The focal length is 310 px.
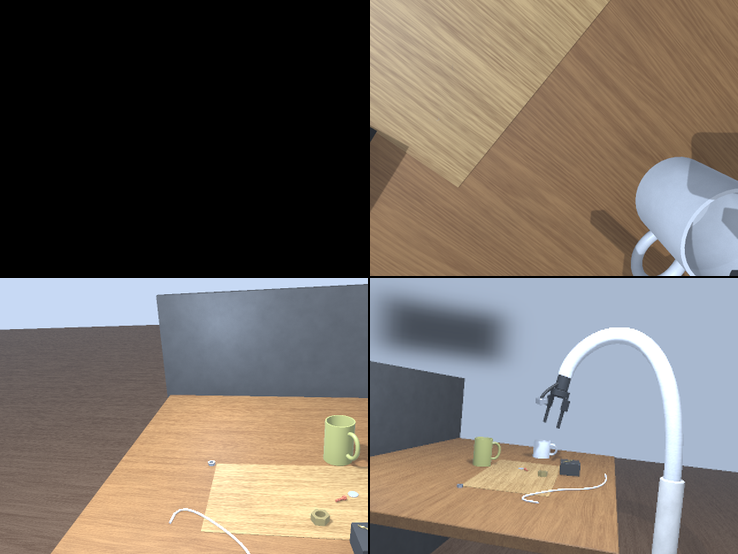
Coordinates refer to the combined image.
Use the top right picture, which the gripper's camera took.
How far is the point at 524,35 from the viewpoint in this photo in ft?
0.80

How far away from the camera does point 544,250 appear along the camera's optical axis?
0.29 m

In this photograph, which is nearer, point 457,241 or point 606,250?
point 457,241

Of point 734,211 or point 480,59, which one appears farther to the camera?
point 734,211

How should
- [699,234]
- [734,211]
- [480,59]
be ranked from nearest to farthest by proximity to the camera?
[480,59]
[734,211]
[699,234]

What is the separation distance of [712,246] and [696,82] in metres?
0.15

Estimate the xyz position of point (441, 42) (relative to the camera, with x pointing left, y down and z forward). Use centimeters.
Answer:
(8.7, -7.4, 23.7)

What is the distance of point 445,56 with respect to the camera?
0.24 meters

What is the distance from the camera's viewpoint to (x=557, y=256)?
29.4 centimetres

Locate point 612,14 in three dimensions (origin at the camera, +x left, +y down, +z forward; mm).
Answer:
(-48, -102, 252)

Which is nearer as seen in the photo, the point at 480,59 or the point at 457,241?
the point at 480,59

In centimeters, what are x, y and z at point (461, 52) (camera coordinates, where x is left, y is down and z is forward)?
(7.3, -6.7, 24.1)

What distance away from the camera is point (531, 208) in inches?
10.98

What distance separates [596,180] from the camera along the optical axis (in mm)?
282

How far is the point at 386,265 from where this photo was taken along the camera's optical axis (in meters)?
0.27

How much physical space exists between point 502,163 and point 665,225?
14.1 cm

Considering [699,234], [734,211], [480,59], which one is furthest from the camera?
[699,234]

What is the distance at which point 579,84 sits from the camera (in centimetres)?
26.1

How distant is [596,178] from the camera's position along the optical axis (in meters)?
0.28

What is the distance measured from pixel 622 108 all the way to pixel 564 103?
0.05 meters

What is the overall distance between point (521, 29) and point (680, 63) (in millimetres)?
141

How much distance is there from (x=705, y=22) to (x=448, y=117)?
234mm

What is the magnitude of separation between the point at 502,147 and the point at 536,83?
0.06 meters
